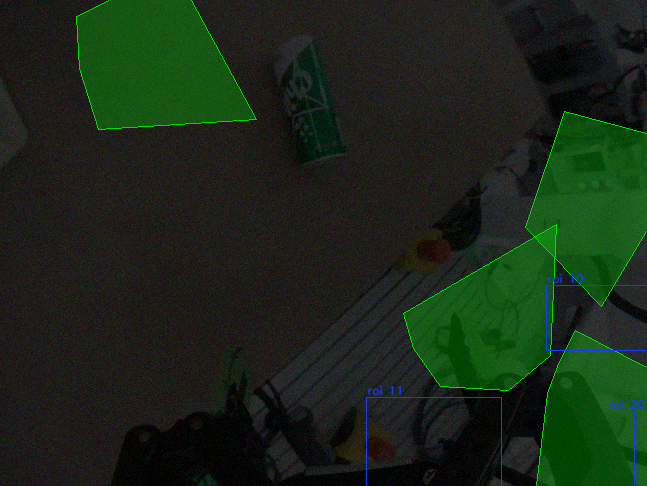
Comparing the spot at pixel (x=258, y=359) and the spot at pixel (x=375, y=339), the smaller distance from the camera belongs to the spot at pixel (x=258, y=359).
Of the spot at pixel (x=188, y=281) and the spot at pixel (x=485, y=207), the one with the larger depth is the spot at pixel (x=485, y=207).
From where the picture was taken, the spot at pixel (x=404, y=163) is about 0.454 m away.
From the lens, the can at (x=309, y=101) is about 0.339 m away.
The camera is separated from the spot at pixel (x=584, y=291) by 2.591 m.
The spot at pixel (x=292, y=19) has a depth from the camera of 0.380 m.
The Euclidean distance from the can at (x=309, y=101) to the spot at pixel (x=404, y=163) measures 0.167 m.
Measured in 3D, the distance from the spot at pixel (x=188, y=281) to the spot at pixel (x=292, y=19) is 0.323 m.
